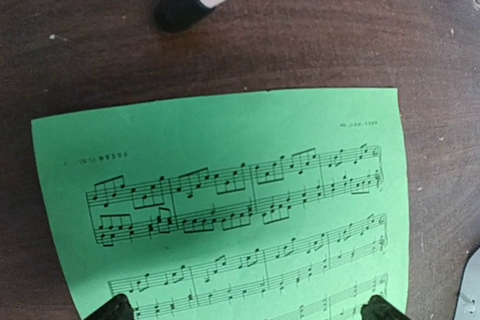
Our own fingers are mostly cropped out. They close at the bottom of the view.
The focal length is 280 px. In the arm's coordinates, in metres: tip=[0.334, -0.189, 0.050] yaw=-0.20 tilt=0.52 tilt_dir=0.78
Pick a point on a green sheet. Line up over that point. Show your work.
Green sheet: at (244, 215)
Spot straight below the gripper: (221, 275)
Error right in the image ≈ 0.011 m
Error up in the image ≈ 0.031 m
Image right, in the arm's axes = (cos(yaw), sin(yaw)) = (cos(-0.20), sin(-0.20)) = (0.980, -0.199)
Image up, in the arm's axes = (-sin(yaw), cos(yaw)) = (0.199, 0.980)
Move = error right × image right + error up × image up = 0.011 × (0.980, -0.199) + 0.031 × (0.199, 0.980) = (0.017, 0.028) m
Target = tip + move = (0.334, -0.189) + (0.017, 0.028) = (0.351, -0.161) m
Length of the move = √(0.017² + 0.028²) = 0.033 m
Lined up before moving (within 0.02 m)? 0.033 ≥ 0.02, so no
